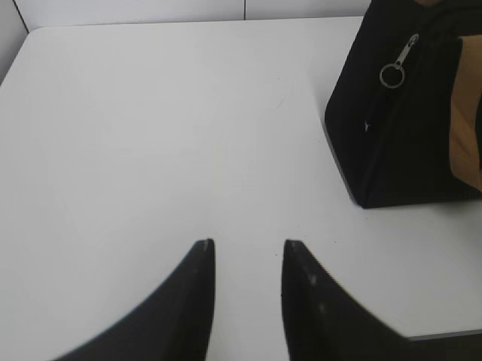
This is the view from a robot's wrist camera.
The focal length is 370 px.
How far left or right of the fingertips is the bag at pixel column 404, row 113? [inches] right: 5.2 in
If the end effector travels 13 in straight along where it's pointed, does it stop short of the bag at pixel column 404, row 113? no
